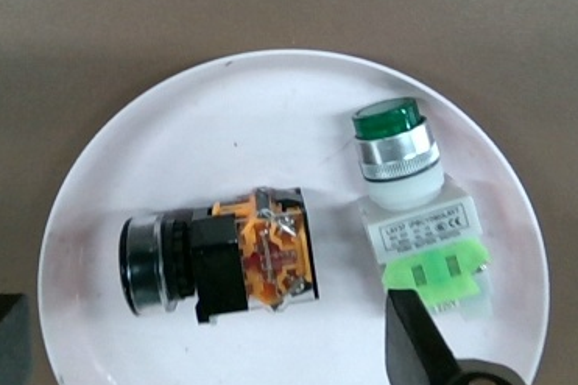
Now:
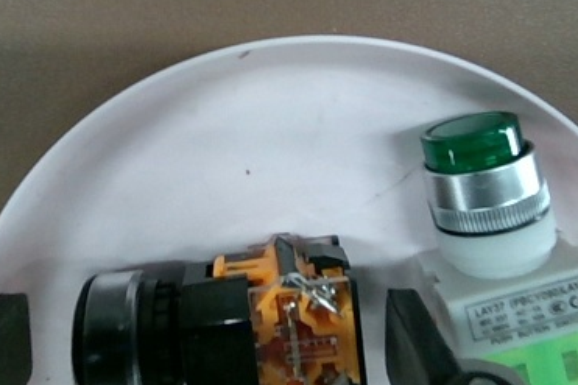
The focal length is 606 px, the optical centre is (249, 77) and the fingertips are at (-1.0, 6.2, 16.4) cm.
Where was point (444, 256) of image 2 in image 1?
[370, 198]
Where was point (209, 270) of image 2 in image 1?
[209, 211]
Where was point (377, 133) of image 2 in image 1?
[326, 114]
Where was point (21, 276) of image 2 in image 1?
[79, 222]
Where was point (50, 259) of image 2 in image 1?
[99, 210]
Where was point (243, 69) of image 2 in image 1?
[229, 73]
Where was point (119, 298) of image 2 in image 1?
[149, 232]
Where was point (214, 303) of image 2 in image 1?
[213, 232]
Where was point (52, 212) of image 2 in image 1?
[99, 178]
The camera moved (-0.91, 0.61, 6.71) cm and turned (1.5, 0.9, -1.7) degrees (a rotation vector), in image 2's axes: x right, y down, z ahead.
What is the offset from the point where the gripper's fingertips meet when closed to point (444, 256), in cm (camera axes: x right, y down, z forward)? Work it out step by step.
Match in image 1: (370, 198)
Lens distortion: small
Without the rotation = (370, 198) rotated by (-1.5, -0.9, 1.7) degrees = (357, 218)
Disparity in x = 357 - 444 = -87 px
Pixels from centre = 357 - 249 = 108 px
Depth = (focal length * move right - pixels from centre * move ahead) / disparity = (606 * (-0.91) - 108 * 6.71) / (-87) = (-551.46 - 724.68) / (-87) = -1276.14 / (-87) = 14.7 cm
Right of the camera = (x - centre x) * depth / focal length = (444 - 249) * 14.7 / 606 = 4.7 cm
Down from the camera = (y - centre y) * depth / focal length = (256 - 77) * 14.7 / 606 = 4.3 cm
From the fingertips = (right, down, depth) - fingertips = (4.7, 4.3, 14.7) - (-1.0, 6.2, 16.4) = (5.7, -1.9, -1.7) cm
Between the fingers? no
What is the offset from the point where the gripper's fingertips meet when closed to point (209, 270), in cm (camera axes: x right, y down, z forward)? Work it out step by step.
Match in image 1: (209, 211)
Lens distortion: small
Without the rotation = (209, 211) rotated by (-1.5, -0.9, 1.7) degrees = (195, 227)
Disparity in y = 227 - 270 = -43 px
Pixels from centre = 227 - 77 = 150 px
Depth = (focal length * move down - pixels from centre * move ahead) / disparity = (606 * 0.61 - 150 * 6.71) / (-43) = (369.66 - 1006.5) / (-43) = -636.84 / (-43) = 14.8 cm
Right of the camera = (x - centre x) * depth / focal length = (209 - 249) * 14.8 / 606 = -1.0 cm
Down from the camera = (y - centre y) * depth / focal length = (270 - 77) * 14.8 / 606 = 4.7 cm
From the fingertips = (right, down, depth) - fingertips = (-1.0, 4.7, 14.8) - (-1.0, 6.2, 16.4) = (0.0, -1.5, -1.6) cm
Between the fingers? maybe
